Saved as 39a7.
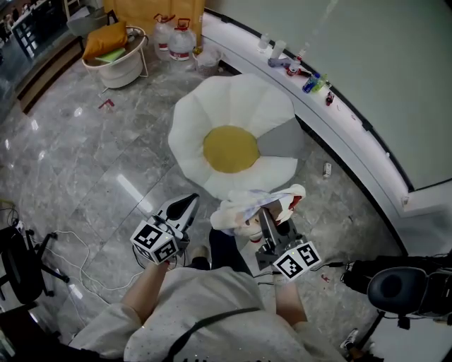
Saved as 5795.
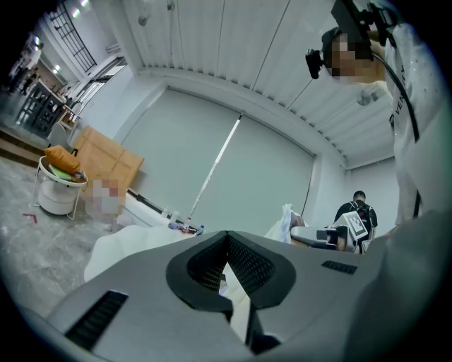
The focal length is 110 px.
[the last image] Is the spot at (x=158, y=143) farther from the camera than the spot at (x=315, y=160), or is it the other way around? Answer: spot at (x=315, y=160)
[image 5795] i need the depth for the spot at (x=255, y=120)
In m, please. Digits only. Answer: 2.02
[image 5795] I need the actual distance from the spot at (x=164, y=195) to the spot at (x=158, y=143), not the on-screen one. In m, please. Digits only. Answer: 0.93
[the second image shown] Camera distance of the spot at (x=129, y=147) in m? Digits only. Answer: 1.60
